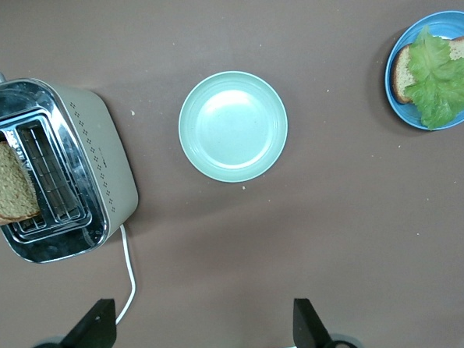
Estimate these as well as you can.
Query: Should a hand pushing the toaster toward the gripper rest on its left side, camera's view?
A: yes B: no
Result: A: yes
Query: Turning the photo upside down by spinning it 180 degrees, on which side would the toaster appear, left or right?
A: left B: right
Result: B: right
